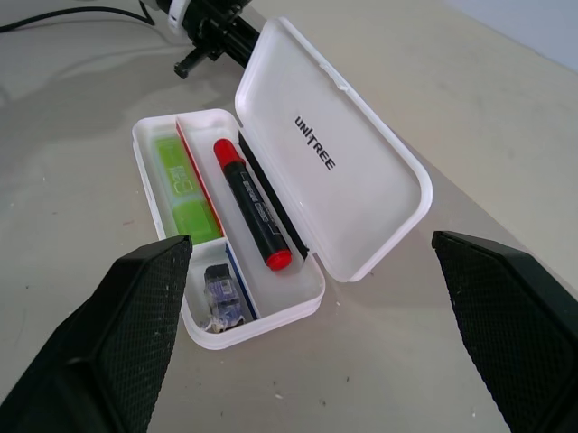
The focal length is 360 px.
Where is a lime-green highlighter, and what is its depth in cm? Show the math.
Position in the image: (193, 216)
Edges: (167, 197), (198, 183)
Apparent span = √((198 - 167)² + (197 - 183)²) = 34 px
Actual span ≈ 2.4 cm
Distance = focal length × actual span / apparent span = 360 × 2.4 / 34 = 25.4 cm
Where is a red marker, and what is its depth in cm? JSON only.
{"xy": [275, 253], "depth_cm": 22.1}
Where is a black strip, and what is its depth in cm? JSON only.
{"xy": [264, 180], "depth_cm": 26.7}
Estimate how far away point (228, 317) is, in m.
0.19
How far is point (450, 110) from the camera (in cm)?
38.5
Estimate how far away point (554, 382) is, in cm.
5.8
